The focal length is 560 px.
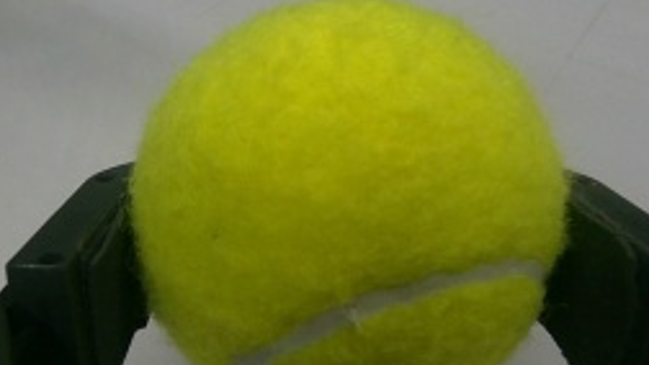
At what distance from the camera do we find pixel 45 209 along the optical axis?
17.4 cm

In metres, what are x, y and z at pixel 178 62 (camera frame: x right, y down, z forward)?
(-0.061, -0.050, 0.232)

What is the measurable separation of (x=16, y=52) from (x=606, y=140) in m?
0.239

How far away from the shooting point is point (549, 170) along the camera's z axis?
65 mm

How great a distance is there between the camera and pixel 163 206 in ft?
0.204

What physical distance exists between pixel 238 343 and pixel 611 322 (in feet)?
0.162

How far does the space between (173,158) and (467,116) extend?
0.032m

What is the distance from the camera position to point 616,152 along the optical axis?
0.205m

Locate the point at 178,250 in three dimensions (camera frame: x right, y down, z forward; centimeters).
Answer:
(-1.6, 0.8, 6.1)

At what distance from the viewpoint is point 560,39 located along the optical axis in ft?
0.838

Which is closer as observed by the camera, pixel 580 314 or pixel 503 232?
pixel 503 232

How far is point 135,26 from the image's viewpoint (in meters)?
0.249

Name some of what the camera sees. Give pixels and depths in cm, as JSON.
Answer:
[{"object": "tennis ball", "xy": [346, 214], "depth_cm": 5.5}]

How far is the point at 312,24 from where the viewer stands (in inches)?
2.41

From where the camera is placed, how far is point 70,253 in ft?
0.215

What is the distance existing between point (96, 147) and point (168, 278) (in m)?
0.146

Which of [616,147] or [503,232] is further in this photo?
[616,147]

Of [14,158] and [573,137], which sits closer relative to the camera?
[14,158]
